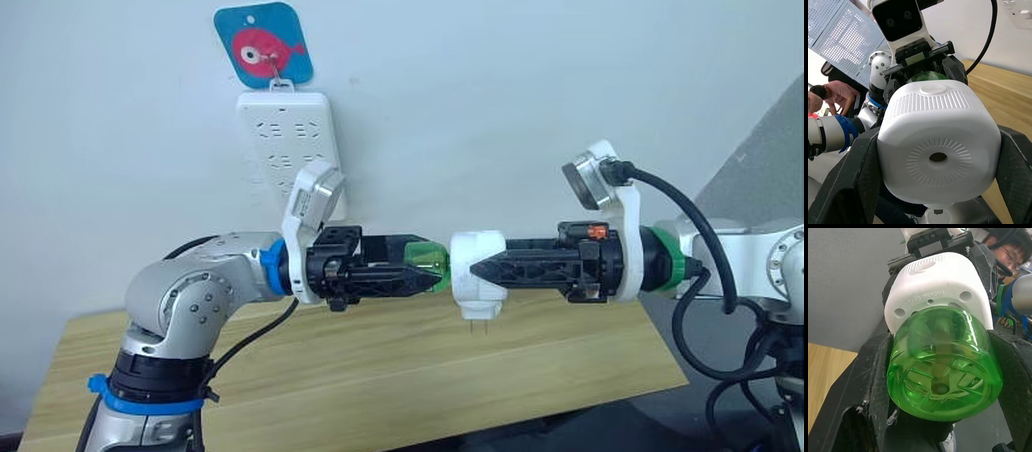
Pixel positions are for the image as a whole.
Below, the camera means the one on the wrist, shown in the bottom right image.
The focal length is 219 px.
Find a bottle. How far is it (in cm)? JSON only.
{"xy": [941, 364], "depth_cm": 7.8}
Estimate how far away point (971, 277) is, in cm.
10.3
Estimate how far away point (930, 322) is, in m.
0.090
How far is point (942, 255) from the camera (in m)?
0.117
